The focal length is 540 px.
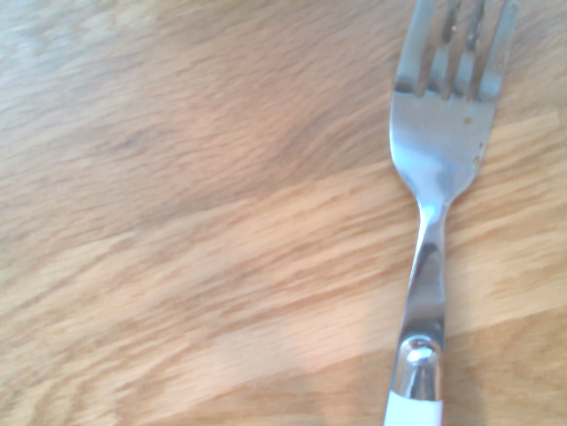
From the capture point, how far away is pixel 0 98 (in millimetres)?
165

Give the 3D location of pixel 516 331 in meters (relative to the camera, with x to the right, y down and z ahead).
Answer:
(0.072, 0.038, 0.168)

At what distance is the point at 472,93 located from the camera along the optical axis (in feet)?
0.54

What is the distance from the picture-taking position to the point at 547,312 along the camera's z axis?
0.17m

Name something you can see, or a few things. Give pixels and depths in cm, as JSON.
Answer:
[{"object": "fork", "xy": [435, 152], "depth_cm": 16.3}]

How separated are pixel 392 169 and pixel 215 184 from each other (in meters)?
0.06

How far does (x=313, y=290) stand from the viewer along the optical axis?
168 mm

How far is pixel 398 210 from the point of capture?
6.58 inches

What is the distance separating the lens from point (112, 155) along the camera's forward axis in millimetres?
166

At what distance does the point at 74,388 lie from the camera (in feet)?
0.55

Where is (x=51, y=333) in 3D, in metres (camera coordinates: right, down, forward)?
(-0.072, 0.039, 0.168)

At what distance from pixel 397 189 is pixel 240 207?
49 mm

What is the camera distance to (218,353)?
16.8cm

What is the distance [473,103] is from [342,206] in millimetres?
50

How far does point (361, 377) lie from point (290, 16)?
11.4cm
